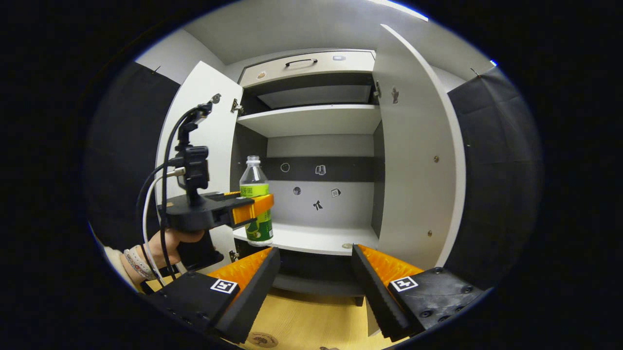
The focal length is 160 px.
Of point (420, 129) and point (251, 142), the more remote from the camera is point (251, 142).
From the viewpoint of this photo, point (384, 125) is 35 centimeters away.
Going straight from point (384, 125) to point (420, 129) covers 20 centimeters.
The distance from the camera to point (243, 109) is 47 centimeters.
